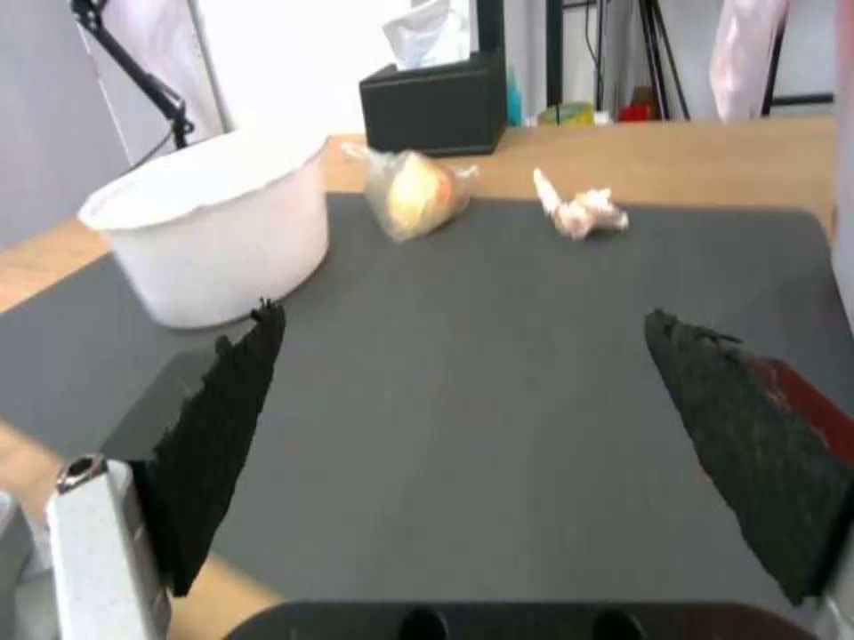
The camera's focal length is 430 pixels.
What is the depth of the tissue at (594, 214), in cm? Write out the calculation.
Physical size ≈ 8.5 cm
Edges: (538, 198), (627, 224)
Apparent size = √((627 - 538)² + (224 - 198)²) = 93 px
Depth = focal length × physical size / apparent size = 430 × 8.5 / 93 = 39.3 cm
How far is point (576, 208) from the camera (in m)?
0.409
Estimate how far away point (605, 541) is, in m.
0.211
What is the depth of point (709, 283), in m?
0.344
